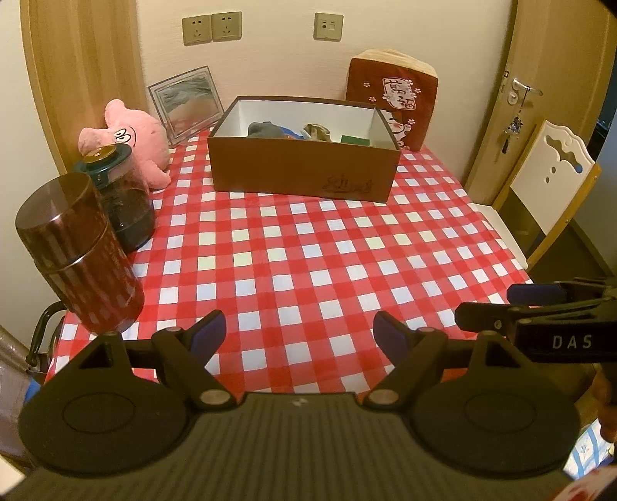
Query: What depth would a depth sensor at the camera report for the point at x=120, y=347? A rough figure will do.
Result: Around 3 in.
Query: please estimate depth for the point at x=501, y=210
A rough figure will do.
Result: Around 45 in.
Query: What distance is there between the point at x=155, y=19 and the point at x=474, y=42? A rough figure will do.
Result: Around 42 in.
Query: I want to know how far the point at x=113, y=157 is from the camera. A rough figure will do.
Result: Around 14 in.
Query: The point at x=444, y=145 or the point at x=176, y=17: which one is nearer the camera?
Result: The point at x=176, y=17.
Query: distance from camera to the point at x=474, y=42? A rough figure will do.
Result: Around 28 in.
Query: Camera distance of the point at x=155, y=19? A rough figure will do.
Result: Around 22 in.
